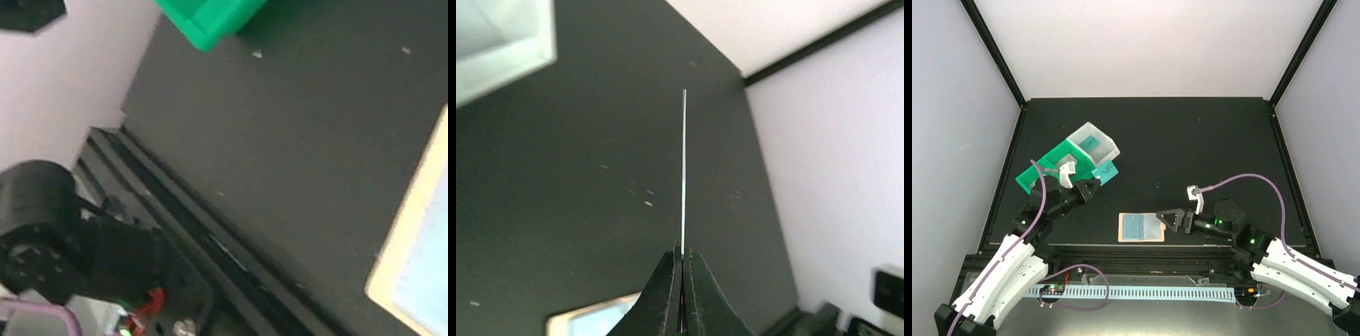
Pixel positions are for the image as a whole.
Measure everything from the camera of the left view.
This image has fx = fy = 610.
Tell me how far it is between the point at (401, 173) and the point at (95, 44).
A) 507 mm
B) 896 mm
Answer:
A
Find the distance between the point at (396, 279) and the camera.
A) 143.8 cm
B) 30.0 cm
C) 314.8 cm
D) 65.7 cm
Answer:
B
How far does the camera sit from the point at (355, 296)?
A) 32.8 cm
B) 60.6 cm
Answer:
A
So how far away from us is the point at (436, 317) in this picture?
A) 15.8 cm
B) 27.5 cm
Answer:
B
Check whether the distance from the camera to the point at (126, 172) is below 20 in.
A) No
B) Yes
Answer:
A
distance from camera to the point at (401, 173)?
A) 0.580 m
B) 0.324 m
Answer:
B
